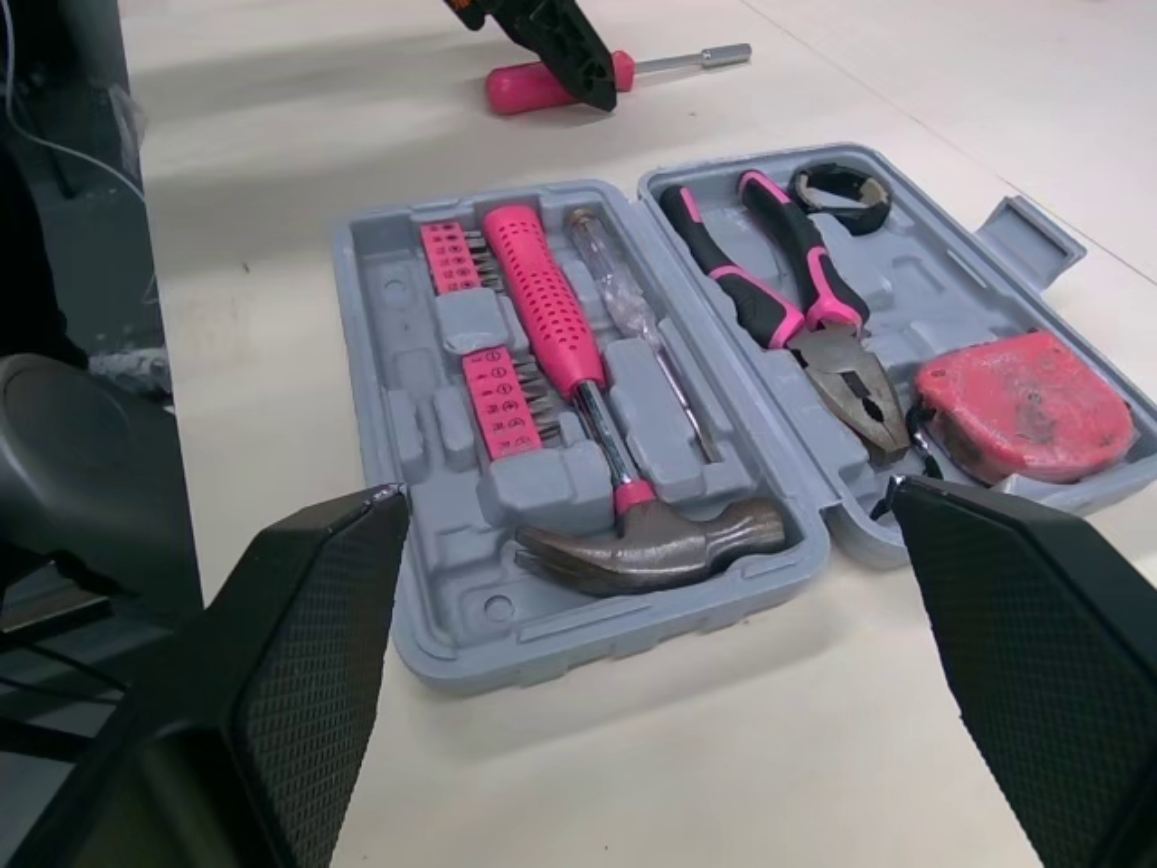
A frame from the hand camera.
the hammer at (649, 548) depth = 7.7 inches
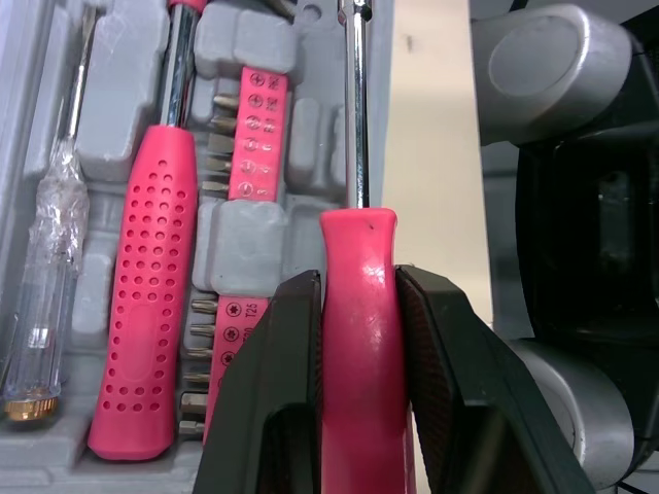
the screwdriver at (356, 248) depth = 3.4 inches
